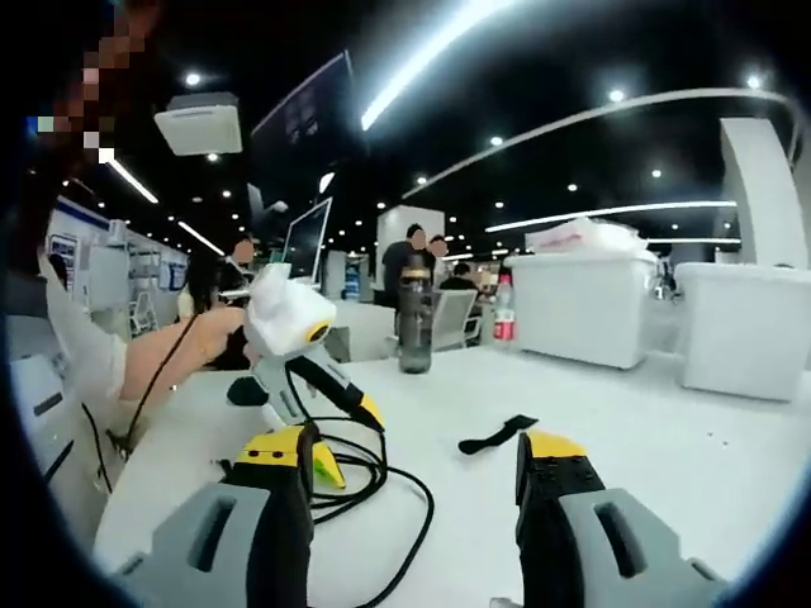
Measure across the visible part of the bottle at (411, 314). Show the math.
Actual span: about 7.0 cm
Opposite edges: (399, 314), (432, 314)
Span in pixels = 432 - 399 = 33 px
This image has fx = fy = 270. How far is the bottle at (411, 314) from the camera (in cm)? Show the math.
Depth = focal length * actual span / span in pixels = 270 * 7.0 / 33 = 57.3 cm
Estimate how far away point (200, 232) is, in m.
4.117
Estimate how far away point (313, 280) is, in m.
0.660
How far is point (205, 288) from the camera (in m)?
1.677
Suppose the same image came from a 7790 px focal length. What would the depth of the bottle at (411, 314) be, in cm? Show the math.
Depth = focal length * actual span / span in pixels = 7790 * 7.0 / 33 = 1652.4 cm
